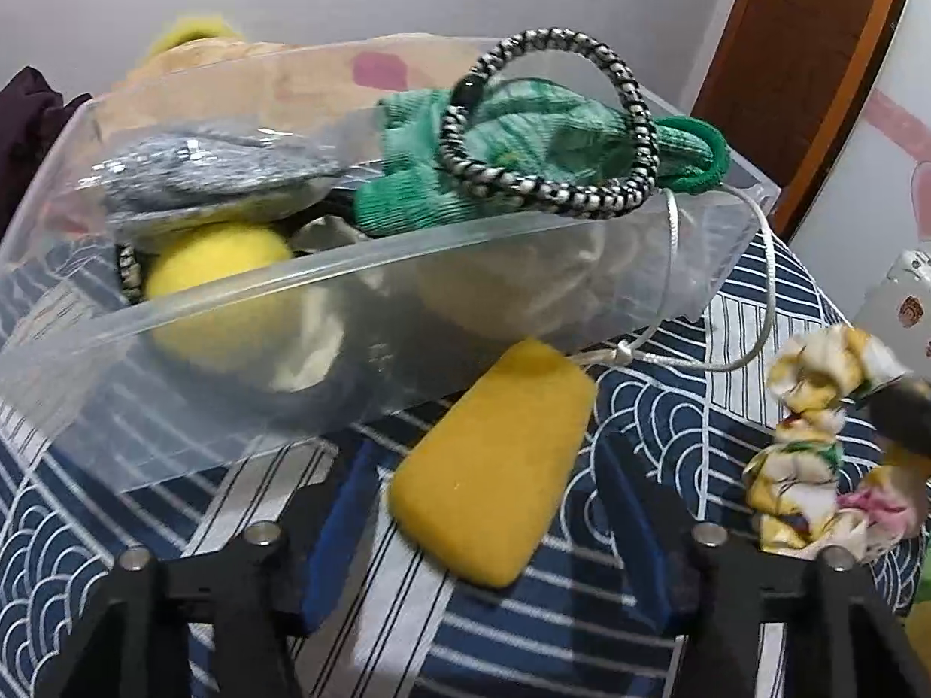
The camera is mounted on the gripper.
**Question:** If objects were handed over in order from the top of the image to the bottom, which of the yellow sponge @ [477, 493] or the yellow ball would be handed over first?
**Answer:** the yellow ball

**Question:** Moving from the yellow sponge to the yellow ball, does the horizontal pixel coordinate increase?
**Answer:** no

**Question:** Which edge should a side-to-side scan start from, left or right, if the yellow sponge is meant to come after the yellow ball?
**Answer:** left

